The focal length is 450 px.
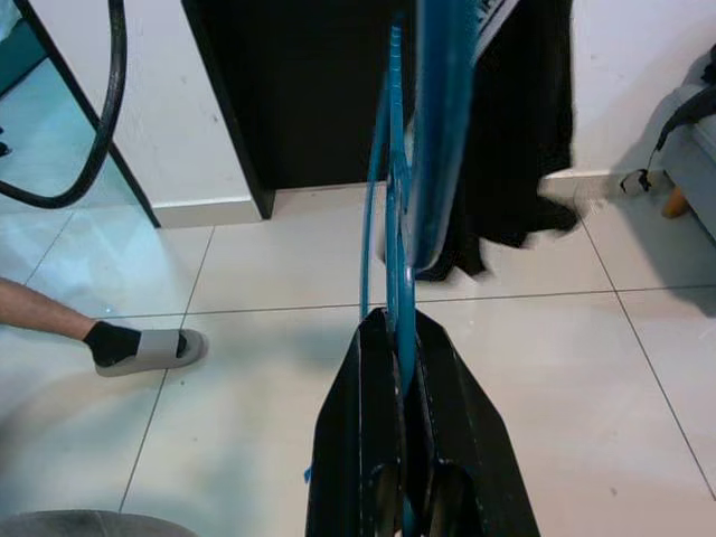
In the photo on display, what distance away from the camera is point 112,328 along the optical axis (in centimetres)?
106.6

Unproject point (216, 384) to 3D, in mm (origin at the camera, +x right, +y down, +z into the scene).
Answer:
(-326, 288, 1032)

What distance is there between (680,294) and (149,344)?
1.228 m

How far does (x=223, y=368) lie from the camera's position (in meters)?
1.054

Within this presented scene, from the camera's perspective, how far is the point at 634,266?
1.084 metres

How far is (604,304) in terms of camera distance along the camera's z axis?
1026 millimetres

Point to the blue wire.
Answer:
[394, 224]

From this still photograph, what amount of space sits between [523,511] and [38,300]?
122.7 cm

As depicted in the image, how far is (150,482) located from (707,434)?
108.7cm

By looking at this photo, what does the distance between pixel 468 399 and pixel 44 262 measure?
158.3cm

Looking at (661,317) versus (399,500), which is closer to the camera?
(399,500)

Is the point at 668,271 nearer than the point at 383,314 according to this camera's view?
No

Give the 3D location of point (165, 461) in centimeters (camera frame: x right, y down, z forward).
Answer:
(-40.2, 42.2, 93.0)

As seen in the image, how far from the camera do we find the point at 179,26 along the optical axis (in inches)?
37.85

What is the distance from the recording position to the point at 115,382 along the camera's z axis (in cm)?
106.4

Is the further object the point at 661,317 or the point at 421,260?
the point at 661,317

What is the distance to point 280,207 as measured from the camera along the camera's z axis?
1.375 metres

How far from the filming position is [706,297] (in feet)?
3.313
